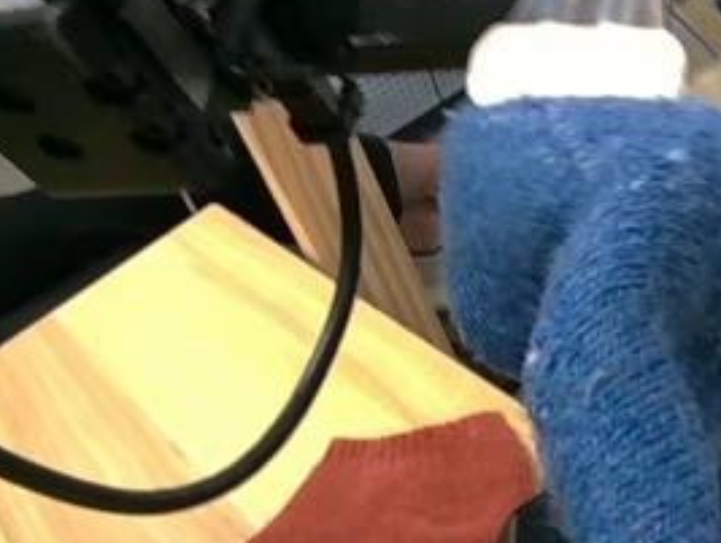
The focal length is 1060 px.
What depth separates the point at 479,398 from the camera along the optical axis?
400mm

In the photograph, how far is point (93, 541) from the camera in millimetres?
425

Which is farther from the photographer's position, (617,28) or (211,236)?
(211,236)

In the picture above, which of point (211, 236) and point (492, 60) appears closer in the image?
point (492, 60)

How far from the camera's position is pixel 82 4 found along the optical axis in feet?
0.43

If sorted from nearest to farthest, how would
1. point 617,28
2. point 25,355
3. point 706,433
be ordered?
point 706,433 → point 617,28 → point 25,355

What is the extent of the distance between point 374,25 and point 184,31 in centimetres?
2.5

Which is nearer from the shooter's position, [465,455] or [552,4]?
[552,4]

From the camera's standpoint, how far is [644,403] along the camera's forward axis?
69 millimetres

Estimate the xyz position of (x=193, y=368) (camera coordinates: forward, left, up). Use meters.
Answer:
(0.492, 0.074, -0.045)

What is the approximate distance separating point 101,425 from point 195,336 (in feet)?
0.20

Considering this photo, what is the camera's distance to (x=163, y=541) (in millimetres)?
411

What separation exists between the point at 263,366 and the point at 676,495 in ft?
1.35

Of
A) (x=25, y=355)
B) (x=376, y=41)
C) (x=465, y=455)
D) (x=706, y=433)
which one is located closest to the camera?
(x=706, y=433)

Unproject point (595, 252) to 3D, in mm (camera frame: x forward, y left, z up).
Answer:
(78, -18, 1)

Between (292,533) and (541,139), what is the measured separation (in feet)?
1.01

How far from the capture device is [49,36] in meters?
0.13

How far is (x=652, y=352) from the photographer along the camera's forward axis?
70 millimetres

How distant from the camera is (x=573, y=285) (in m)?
0.08

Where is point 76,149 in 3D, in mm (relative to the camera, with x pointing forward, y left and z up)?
(156, 38, 16)

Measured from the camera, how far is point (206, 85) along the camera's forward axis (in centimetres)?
15.3

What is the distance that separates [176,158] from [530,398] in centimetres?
8.9

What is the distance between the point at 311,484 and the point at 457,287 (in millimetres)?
304
